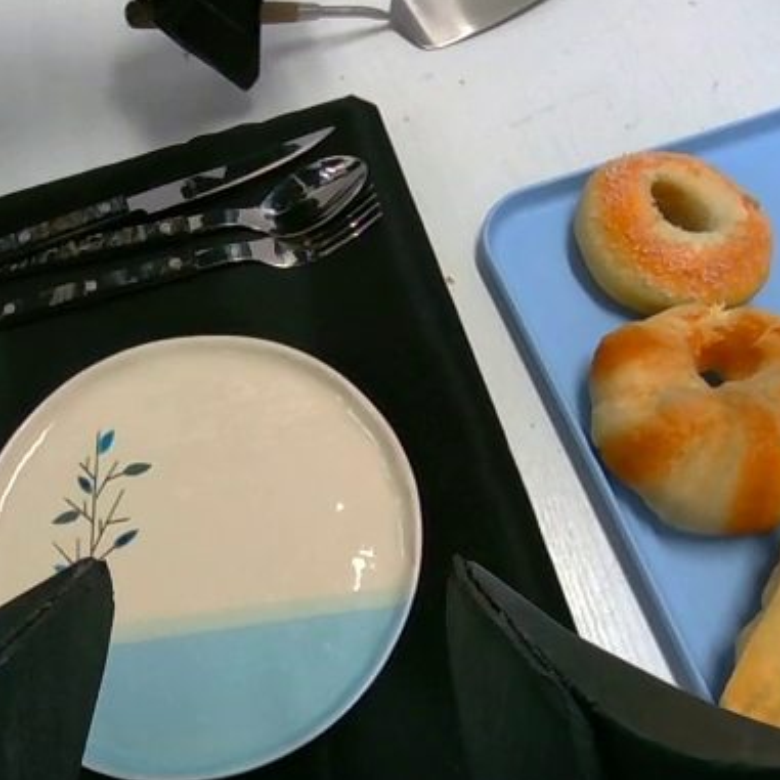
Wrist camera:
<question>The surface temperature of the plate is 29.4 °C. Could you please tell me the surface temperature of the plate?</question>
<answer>The surface temperature of the plate is 29.4 °C.</answer>
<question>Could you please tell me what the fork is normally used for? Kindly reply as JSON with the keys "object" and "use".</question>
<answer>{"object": "fork", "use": "picking up and eating food"}</answer>
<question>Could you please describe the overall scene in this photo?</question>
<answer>A white tabletop holds a black tray with a decorated plate and some cutlery on it, next to a blue tray carrying several bread items. Two dark gripper fingers reach in from the bottom of the view, and a metal utensil is partly visible at the top.</answer>
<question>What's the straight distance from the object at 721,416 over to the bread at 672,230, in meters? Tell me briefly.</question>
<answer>Somewhere around 0.108 metres.</answer>
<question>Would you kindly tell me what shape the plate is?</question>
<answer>The plate is round.</answer>
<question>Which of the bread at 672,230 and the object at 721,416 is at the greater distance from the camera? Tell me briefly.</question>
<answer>The bread is deeper.</answer>
